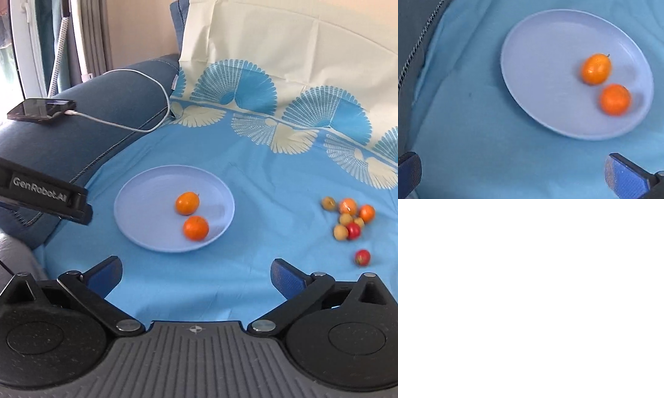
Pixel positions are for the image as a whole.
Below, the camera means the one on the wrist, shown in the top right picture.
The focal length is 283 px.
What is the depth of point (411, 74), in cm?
30.5
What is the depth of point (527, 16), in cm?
39.7
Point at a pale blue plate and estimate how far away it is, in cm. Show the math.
Pixel: (542, 61)
Endpoints: (507, 36), (646, 113)
Span in the image = √((646 - 507)² + (113 - 36)²) = 159 px
Real span ≈ 19.2 cm
Depth = focal length × real span / span in the image = 283 × 19.2 / 159 = 34.2 cm
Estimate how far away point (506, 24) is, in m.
0.386
